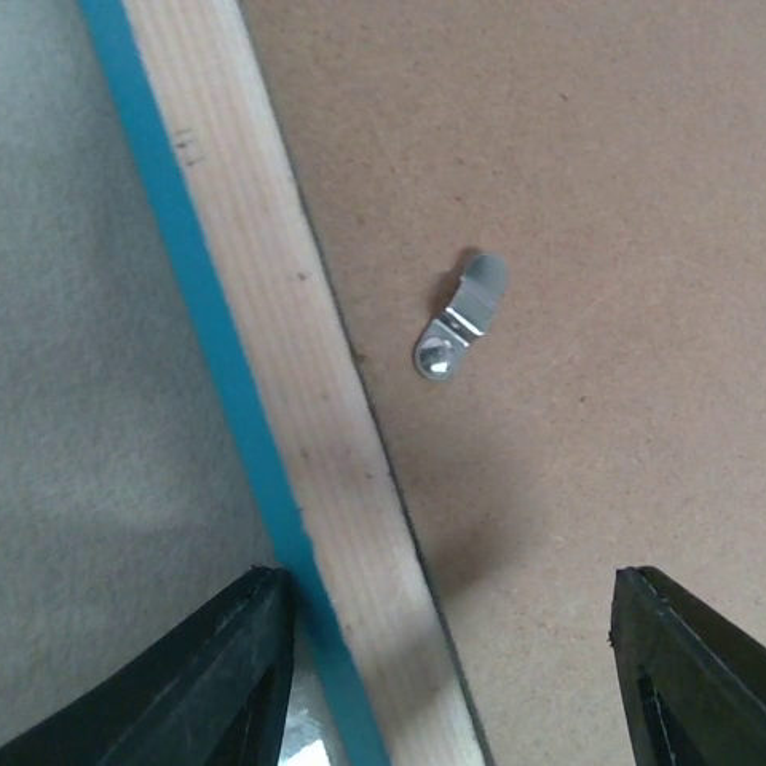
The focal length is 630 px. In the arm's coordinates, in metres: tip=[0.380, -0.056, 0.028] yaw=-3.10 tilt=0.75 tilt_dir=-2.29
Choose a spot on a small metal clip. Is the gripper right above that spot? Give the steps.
Small metal clip: at (466, 318)
Where the gripper would land: (451, 605)
Gap right in the image ≈ 0.013 m
Gap up in the image ≈ 0.049 m
Image right, in the arm's axes = (cos(yaw), sin(yaw)) = (cos(-3.10), sin(-3.10)) = (-0.999, -0.042)
Image up, in the arm's axes = (-sin(yaw), cos(yaw)) = (0.042, -0.999)
Move = gap right × image right + gap up × image up = 0.013 × (-0.999, -0.042) + 0.049 × (0.042, -0.999) = (-0.011, -0.049) m
New position = tip + move = (0.380, -0.056) + (-0.011, -0.049) = (0.369, -0.105) m
Length of the move = √((-0.011)² + (-0.049)²) = 0.050 m
Lined up (within 0.02 m)? 0.050 ≥ 0.02, so no
